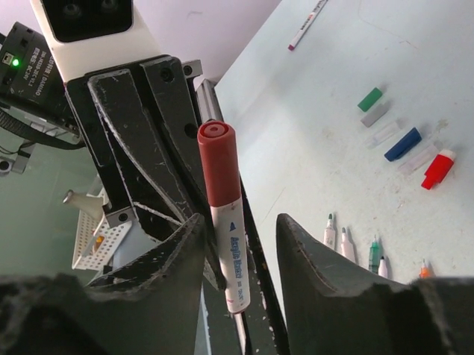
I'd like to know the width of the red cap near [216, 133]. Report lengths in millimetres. 12 millimetres
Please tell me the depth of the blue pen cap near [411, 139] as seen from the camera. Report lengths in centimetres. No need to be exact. 33 centimetres
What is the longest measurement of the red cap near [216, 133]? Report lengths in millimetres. 31 millimetres
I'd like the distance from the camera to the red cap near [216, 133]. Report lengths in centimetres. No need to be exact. 10 centimetres
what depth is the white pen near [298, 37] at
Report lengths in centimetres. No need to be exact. 57 centimetres
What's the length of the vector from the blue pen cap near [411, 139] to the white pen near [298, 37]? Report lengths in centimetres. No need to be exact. 33 centimetres
